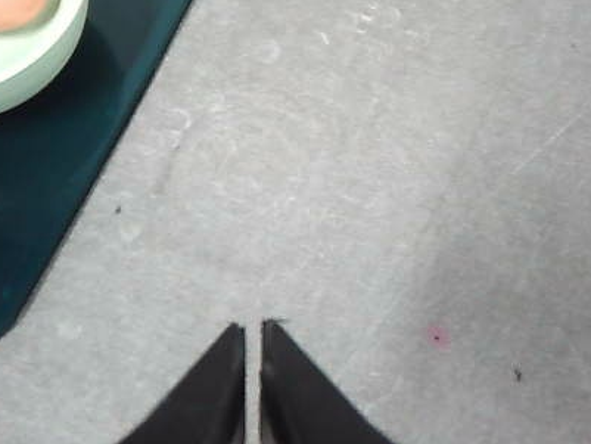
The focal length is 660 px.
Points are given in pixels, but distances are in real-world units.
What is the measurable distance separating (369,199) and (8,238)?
6.78 inches

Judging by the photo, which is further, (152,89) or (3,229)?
(152,89)

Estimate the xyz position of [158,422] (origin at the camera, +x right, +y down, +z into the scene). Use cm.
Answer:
(-1.8, 2.6, 8.8)

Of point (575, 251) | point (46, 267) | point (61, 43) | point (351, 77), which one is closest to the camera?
point (61, 43)

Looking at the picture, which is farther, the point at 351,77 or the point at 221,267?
the point at 351,77

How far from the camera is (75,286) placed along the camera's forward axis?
30.1 cm

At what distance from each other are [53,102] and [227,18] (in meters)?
0.104

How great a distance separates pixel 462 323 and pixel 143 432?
9.73 inches

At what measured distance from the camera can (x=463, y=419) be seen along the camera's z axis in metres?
0.297

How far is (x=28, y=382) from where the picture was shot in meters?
0.285

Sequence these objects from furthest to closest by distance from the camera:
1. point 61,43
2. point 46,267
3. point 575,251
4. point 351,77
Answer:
point 351,77 → point 575,251 → point 46,267 → point 61,43

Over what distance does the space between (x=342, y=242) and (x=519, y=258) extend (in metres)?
0.084

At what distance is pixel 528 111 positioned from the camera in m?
0.355

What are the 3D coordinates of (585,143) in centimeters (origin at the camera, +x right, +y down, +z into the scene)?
(14.8, -4.0, 35.2)

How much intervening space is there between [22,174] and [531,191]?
0.818 feet

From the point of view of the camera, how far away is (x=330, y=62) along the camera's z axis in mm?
355

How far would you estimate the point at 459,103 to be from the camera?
13.91 inches

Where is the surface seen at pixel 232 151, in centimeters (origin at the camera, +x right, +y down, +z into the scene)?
(-3.2, -3.6, 33.2)

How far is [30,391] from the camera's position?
284mm

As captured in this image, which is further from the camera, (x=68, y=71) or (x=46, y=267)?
(x=68, y=71)

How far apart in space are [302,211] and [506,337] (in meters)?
0.108

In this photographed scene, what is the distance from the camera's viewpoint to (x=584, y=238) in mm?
333

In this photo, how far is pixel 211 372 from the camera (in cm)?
10.3
